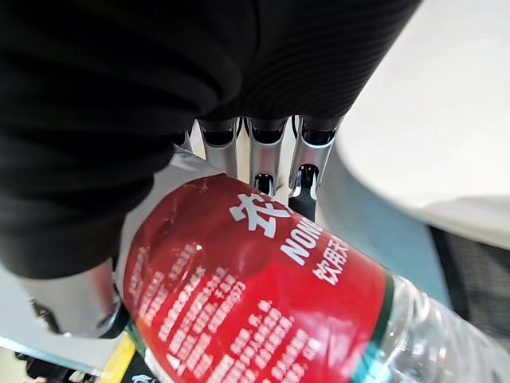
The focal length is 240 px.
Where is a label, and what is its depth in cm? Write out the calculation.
Location: (243, 294)
Endpoints: (134, 239), (363, 370)
Size in pixels = √((363 − 134)² + (370 − 239)²) = 264 px
Real size ≈ 7.7 cm
Distance from the camera = focal length × real size ÷ size in pixels = 240 × 7.7 ÷ 264 = 7.0 cm
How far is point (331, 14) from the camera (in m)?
0.048
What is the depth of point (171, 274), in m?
0.074
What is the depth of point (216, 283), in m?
0.071
